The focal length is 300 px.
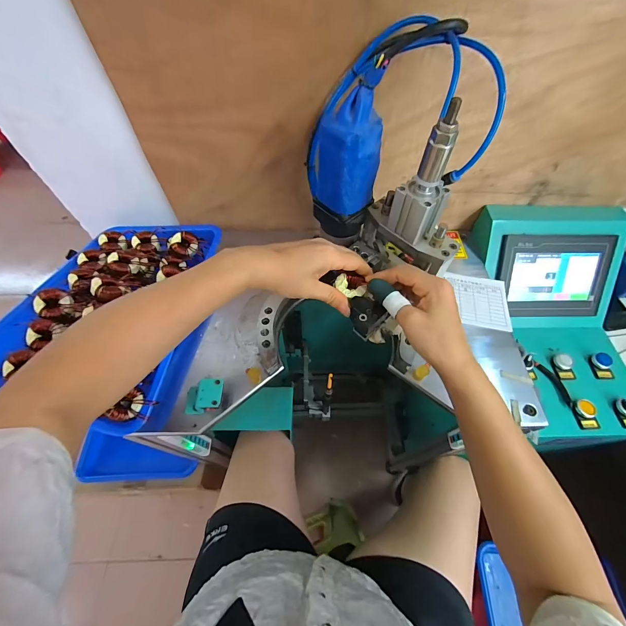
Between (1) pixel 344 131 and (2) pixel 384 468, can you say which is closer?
(1) pixel 344 131

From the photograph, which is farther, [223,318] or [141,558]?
[141,558]

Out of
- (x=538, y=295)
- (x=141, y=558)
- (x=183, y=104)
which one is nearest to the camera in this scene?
(x=183, y=104)

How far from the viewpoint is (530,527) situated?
264 mm

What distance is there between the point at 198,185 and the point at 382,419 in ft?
3.310

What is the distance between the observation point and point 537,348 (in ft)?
1.817

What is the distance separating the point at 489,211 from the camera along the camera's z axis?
515mm

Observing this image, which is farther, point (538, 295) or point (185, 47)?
point (538, 295)

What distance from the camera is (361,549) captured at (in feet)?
1.741

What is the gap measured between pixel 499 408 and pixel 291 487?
0.458 metres

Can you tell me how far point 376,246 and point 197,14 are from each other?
322mm

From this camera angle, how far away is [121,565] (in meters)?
0.977

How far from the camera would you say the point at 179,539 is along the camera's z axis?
1036 mm

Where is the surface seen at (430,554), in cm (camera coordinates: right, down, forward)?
(19.5, 39.7, 49.3)

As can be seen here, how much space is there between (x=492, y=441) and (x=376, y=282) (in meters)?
0.190

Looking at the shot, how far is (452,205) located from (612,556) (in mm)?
1106

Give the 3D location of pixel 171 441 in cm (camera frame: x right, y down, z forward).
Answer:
(-19.8, 17.9, 42.8)

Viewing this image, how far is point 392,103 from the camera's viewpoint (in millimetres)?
390

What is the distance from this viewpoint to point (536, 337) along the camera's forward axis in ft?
1.922

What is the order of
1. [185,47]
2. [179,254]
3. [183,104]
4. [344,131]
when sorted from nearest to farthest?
[344,131], [185,47], [183,104], [179,254]

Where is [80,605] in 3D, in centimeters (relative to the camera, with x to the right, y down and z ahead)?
(-67.6, 85.0, 90.6)

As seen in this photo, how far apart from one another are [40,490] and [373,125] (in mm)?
393

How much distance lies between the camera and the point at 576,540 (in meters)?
0.259
